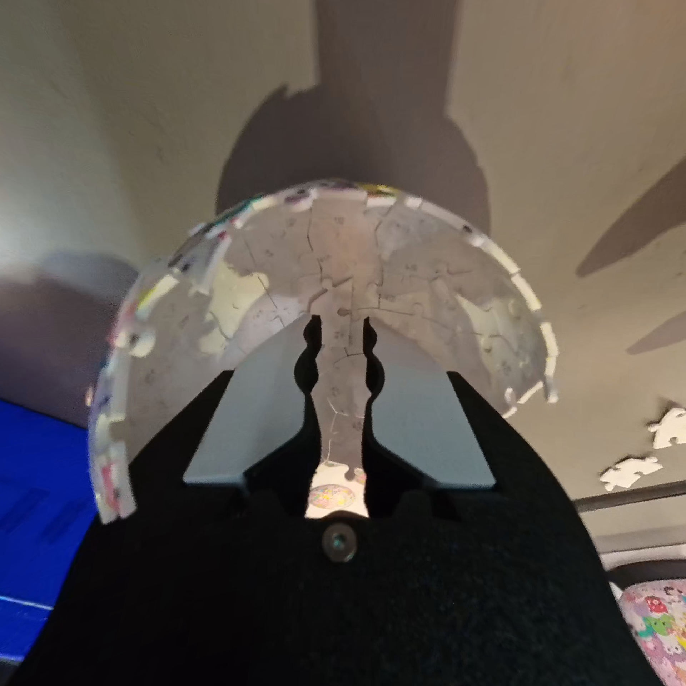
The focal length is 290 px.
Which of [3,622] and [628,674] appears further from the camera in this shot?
[3,622]

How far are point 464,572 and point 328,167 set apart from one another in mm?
141

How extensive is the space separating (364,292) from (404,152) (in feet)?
0.20

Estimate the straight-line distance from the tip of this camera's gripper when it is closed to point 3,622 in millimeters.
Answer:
422

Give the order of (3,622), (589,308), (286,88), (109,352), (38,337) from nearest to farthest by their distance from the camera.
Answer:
(109,352)
(286,88)
(589,308)
(38,337)
(3,622)

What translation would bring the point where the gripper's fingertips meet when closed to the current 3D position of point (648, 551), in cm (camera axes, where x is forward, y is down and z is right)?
(13.2, 21.0, 29.2)

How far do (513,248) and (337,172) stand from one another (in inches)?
3.57

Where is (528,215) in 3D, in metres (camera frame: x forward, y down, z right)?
(0.131, -0.058, 0.084)

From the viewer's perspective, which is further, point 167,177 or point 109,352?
point 167,177

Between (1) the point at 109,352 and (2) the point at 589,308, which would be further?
(2) the point at 589,308

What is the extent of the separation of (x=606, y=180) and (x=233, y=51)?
0.16 m

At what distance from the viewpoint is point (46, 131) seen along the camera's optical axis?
0.12 metres

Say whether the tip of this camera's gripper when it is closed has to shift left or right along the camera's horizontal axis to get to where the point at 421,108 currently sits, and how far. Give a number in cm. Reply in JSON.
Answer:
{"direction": "right", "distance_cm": 3.1}

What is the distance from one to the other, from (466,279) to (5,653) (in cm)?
47.0

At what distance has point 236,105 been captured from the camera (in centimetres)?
11.6

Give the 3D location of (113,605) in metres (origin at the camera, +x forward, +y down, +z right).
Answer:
(0.042, 0.038, -0.034)

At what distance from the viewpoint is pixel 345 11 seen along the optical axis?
0.328 feet

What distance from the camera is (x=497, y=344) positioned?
0.10 m

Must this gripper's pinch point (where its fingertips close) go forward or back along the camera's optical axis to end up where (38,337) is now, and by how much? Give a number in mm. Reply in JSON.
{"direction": "forward", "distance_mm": 44}

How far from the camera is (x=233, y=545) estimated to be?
0.05m

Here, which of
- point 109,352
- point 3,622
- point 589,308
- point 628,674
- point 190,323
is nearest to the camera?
point 628,674

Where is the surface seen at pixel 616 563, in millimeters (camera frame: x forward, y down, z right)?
(280, 215, 266)

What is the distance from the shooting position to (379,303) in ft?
0.46

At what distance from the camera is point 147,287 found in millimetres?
67

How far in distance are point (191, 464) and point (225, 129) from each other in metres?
0.13

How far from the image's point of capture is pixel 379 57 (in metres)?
0.11

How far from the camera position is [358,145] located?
121mm
